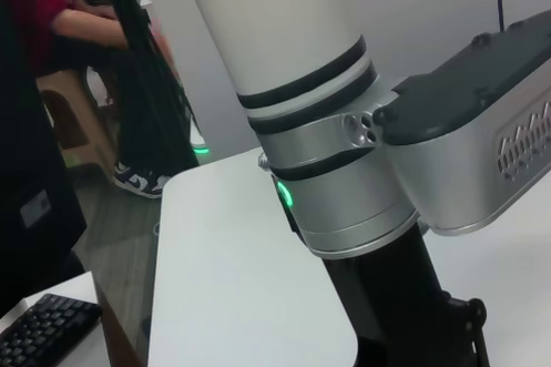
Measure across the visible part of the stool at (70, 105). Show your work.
True size ≈ 34.0 cm
Edge pixels: (57, 72), (93, 163)
Apparent size = √((93 − 57)² + (163 − 72)²) = 98 px
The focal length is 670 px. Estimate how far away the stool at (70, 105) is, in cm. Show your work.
Depth = focal length × true size / apparent size = 670 × 34.0 / 98 = 232.4 cm
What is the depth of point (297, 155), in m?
0.266
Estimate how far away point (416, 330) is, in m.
0.316
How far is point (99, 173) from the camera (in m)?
2.555
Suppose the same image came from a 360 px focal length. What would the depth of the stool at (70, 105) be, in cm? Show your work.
Depth = focal length × true size / apparent size = 360 × 34.0 / 98 = 124.9 cm
